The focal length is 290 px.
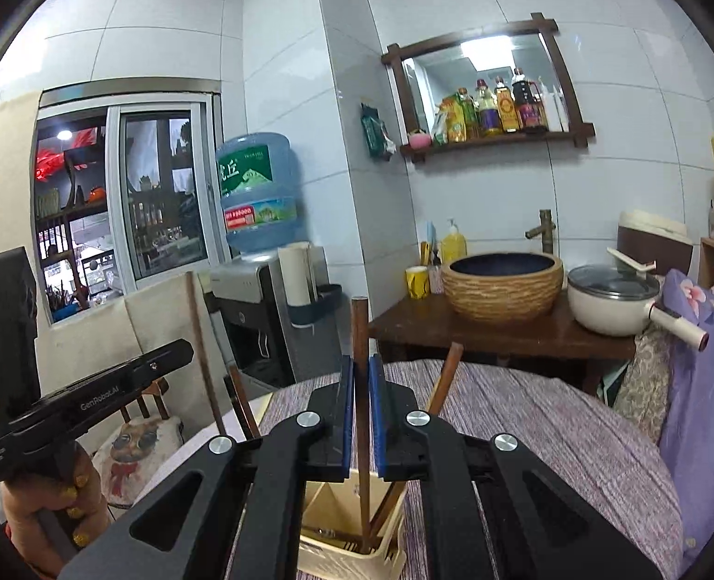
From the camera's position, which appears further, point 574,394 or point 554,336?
point 554,336

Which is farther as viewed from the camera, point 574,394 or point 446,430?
point 574,394

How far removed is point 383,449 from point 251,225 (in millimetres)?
839

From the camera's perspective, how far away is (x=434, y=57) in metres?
0.854

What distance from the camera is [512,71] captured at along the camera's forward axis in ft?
2.317

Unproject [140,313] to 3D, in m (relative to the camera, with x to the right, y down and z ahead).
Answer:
(-0.713, 0.078, 0.741)

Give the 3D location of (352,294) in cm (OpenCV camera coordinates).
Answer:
(-1.5, 1.5, 95.0)

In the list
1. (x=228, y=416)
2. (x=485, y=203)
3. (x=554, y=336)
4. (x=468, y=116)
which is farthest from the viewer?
(x=485, y=203)

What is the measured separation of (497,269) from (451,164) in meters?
0.449

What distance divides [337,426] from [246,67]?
1438 millimetres

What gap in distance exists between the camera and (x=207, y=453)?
6.0 centimetres

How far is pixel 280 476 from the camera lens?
5.7 centimetres

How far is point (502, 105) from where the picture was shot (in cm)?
73.4

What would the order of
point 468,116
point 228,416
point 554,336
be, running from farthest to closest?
1. point 468,116
2. point 554,336
3. point 228,416

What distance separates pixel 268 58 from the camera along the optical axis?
2.769 ft

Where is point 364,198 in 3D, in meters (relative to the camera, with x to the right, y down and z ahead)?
(0.023, -0.293, 0.879)

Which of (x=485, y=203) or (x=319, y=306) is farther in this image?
(x=485, y=203)

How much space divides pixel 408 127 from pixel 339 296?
0.743 meters

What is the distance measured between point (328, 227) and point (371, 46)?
2.831 feet

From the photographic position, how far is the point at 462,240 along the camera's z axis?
1033 millimetres

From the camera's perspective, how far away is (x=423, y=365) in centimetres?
58.7

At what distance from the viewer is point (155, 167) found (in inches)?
31.63

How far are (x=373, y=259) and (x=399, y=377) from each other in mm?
463
